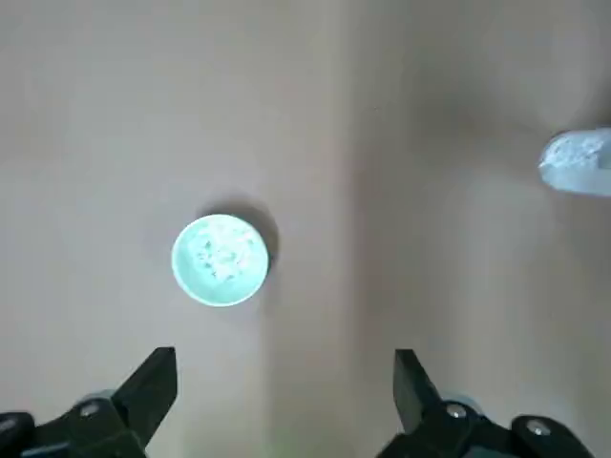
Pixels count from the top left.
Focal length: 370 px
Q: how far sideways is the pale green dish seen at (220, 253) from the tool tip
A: Centering the tool tip on the pale green dish calls for a sideways translation of 5.2 inches to the left.
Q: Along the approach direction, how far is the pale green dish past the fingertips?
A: To be level with the pale green dish, the gripper must still advance 16.2 inches.
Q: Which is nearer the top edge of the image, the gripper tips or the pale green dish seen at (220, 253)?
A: The pale green dish seen at (220, 253) is nearer the top of the image than the gripper tips.
